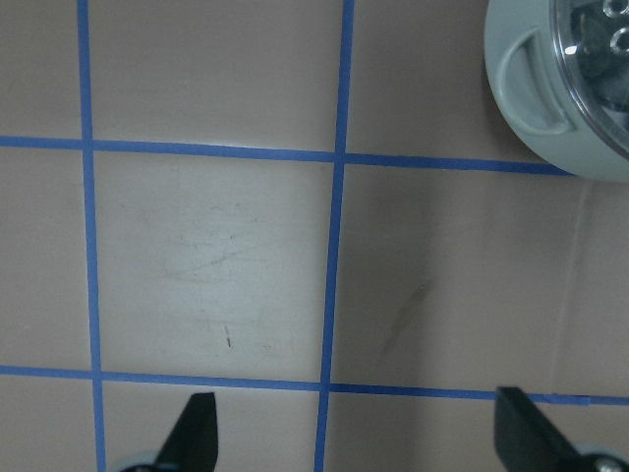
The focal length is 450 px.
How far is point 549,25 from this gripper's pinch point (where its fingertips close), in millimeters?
274

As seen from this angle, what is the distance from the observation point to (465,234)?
0.442m

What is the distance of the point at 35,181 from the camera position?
433 millimetres

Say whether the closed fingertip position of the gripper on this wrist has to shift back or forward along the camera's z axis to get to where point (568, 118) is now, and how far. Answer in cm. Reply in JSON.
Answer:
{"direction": "forward", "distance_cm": 15.2}

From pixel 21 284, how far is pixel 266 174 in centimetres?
27.2

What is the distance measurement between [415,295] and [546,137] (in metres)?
0.192

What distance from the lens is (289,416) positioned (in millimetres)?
481

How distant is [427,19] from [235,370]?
1.263 ft

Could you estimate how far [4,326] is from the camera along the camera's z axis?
46.2 centimetres

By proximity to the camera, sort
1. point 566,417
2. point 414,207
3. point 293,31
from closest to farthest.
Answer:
point 293,31, point 414,207, point 566,417

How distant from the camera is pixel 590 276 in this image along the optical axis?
45.0 cm

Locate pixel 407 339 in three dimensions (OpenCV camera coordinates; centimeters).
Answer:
(9.0, 10.7, 46.3)

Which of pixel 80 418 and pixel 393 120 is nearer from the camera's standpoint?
pixel 393 120

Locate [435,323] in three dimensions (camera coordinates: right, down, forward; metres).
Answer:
(0.118, 0.089, 0.460)

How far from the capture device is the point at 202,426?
0.129m

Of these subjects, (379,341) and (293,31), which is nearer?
(293,31)

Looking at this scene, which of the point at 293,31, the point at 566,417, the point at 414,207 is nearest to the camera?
the point at 293,31

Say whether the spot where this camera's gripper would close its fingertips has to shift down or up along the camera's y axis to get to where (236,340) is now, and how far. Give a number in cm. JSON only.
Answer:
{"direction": "down", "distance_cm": 4.9}

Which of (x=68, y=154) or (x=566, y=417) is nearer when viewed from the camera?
(x=68, y=154)

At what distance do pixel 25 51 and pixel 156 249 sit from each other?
213 mm

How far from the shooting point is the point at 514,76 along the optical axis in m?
0.330

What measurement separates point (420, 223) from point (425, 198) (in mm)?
25

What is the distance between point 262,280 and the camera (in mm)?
452

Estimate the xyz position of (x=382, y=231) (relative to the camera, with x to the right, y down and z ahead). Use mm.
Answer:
(62, -3, 442)

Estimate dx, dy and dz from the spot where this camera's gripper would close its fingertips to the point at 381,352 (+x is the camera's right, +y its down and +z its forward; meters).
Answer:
(0.053, 0.062, 0.306)

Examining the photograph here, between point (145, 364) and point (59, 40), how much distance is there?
320mm

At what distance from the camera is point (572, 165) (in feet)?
1.162
